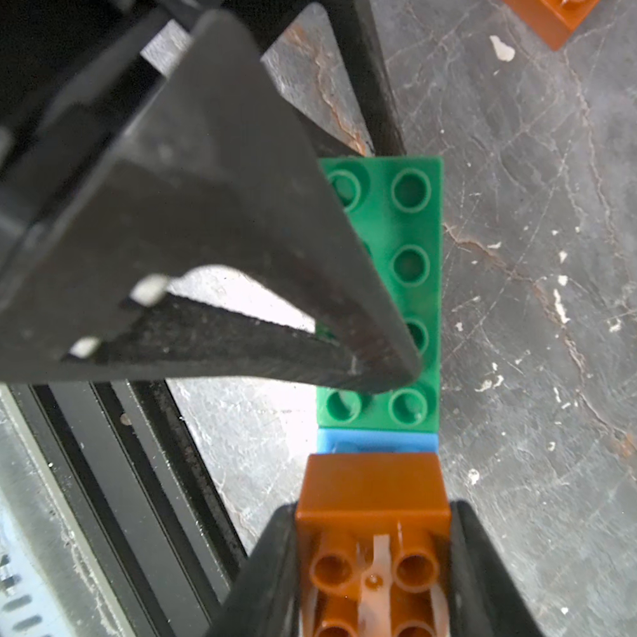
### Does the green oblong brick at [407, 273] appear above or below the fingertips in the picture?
Above

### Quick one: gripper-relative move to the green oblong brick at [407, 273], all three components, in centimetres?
Right 0.8 centimetres, then up 4.3 centimetres, then forward 3.1 centimetres

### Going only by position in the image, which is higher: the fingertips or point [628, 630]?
The fingertips

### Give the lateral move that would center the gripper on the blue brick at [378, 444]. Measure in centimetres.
Right 0.1 centimetres

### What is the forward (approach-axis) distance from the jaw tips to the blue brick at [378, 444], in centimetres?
1.7 centimetres

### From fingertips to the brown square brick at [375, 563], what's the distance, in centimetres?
0.8 centimetres

